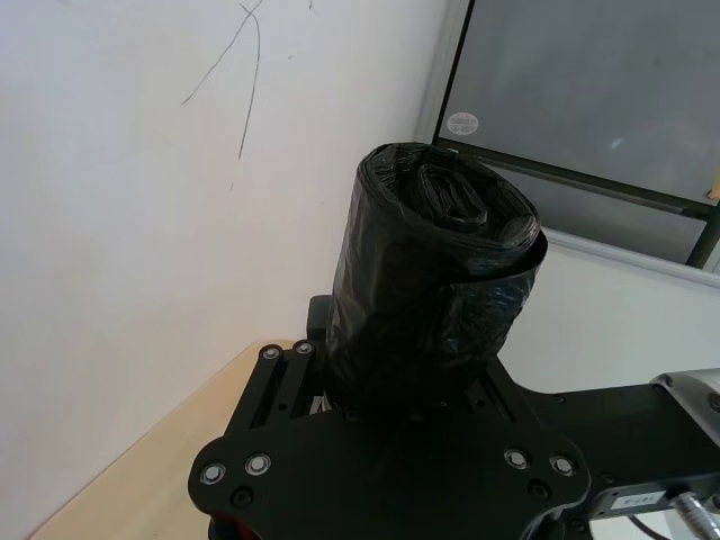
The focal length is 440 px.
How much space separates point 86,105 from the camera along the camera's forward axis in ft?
0.781

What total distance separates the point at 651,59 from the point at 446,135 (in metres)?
0.492

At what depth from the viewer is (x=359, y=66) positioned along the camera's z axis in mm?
620

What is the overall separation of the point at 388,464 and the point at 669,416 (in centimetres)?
12.6

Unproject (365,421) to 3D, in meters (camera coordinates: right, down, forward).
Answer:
(0.002, 0.044, 0.128)

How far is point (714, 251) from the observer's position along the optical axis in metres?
1.076

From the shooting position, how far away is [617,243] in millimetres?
1137

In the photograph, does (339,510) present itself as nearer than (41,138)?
Yes

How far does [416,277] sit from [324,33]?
0.457 metres

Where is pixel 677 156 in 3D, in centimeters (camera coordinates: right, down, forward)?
(76.4, -27.4, 105.0)

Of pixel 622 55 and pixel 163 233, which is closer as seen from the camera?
pixel 163 233

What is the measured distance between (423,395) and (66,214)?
229 millimetres

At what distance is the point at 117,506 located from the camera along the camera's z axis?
366 mm

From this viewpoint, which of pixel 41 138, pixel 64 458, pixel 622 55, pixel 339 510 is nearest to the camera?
pixel 339 510

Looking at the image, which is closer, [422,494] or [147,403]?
[422,494]

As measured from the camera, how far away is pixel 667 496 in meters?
0.155

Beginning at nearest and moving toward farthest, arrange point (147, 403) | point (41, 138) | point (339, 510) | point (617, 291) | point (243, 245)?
point (339, 510)
point (41, 138)
point (147, 403)
point (243, 245)
point (617, 291)

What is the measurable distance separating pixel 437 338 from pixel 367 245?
32 millimetres

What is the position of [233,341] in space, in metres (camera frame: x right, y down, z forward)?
(-0.149, 0.083, 0.524)

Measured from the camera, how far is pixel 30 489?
285 millimetres

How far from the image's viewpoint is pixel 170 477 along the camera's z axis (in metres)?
0.436

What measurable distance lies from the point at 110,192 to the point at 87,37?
89 mm

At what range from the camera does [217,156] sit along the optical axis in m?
0.373
